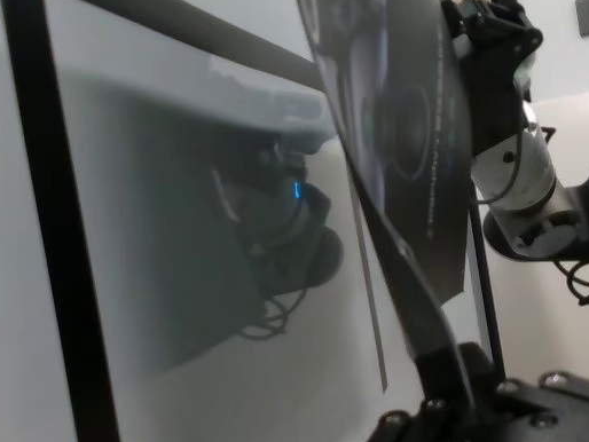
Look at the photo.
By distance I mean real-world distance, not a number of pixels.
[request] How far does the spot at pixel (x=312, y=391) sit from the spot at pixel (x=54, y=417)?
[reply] 7.2 inches
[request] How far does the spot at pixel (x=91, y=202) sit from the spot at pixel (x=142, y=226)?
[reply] 1.0 inches
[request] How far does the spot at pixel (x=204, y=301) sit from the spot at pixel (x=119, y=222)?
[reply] 2.1 inches
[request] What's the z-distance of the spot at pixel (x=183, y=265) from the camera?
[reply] 8.7 inches
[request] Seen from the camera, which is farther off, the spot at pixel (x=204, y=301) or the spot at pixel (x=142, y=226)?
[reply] the spot at pixel (x=204, y=301)
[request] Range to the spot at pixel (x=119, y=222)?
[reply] 7.5 inches
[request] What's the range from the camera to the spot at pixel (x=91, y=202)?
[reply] 7.0 inches
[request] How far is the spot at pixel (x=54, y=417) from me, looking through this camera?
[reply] 6.1 inches
